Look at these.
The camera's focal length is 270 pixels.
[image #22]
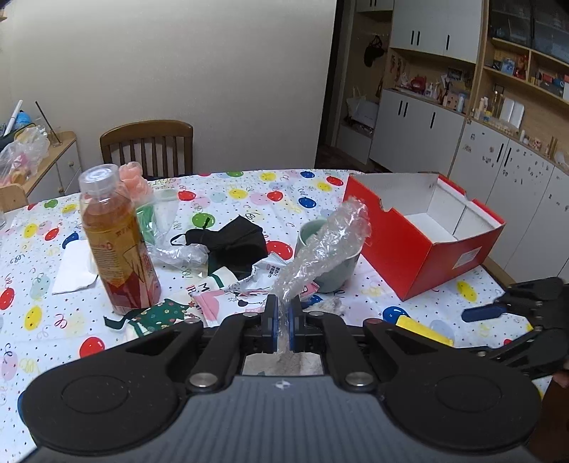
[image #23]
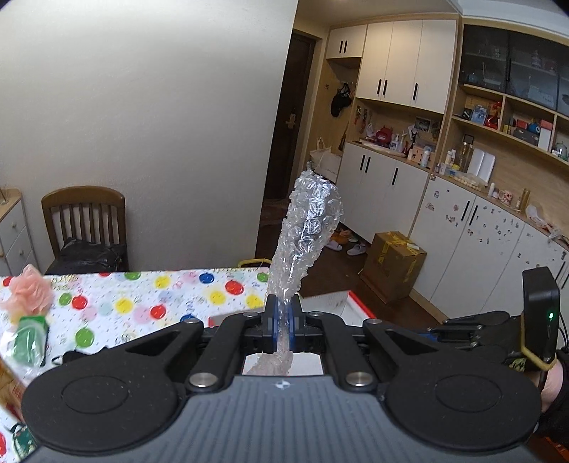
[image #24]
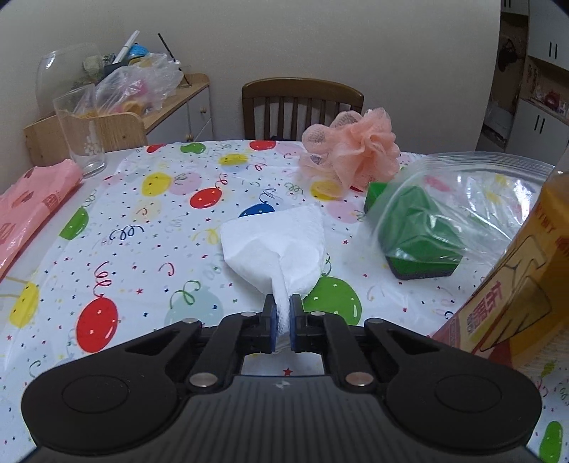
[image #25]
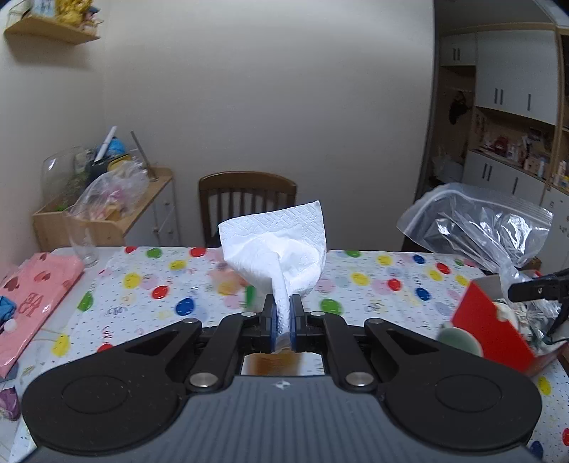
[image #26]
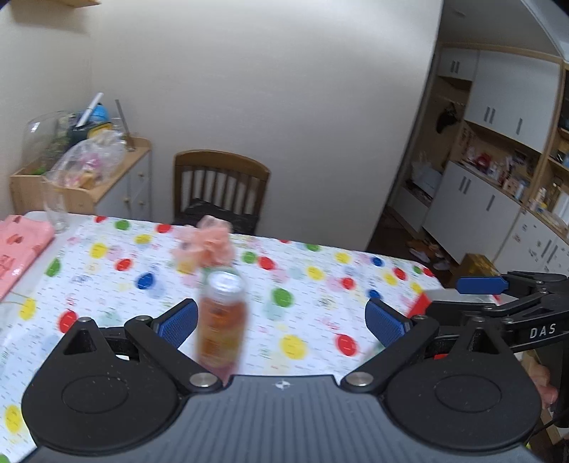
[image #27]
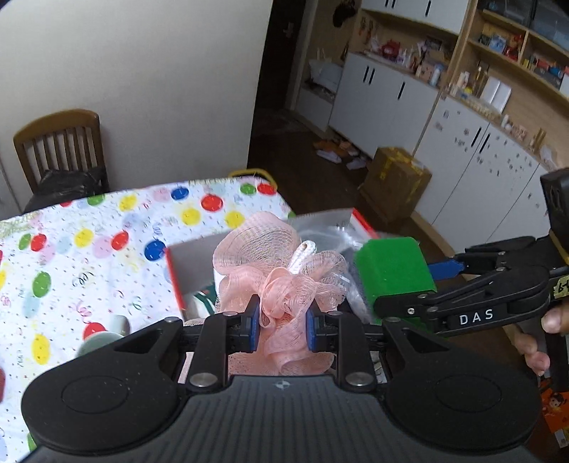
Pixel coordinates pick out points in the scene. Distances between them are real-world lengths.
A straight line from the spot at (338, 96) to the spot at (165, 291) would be 94.8 in long.
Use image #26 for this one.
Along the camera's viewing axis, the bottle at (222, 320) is 10.3 in out.
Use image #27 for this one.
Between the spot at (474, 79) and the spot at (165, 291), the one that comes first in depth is the spot at (165, 291).
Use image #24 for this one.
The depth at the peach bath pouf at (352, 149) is 10.4 in.
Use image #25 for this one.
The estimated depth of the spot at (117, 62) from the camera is 33.0 in.
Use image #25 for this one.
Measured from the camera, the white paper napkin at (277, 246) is 7.1 in away.
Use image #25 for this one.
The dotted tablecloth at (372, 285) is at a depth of 21.6 in.
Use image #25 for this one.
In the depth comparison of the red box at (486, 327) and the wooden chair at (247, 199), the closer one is the red box.
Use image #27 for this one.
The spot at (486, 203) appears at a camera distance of 51.1 in.
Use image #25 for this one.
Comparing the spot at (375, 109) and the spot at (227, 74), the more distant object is the spot at (375, 109).
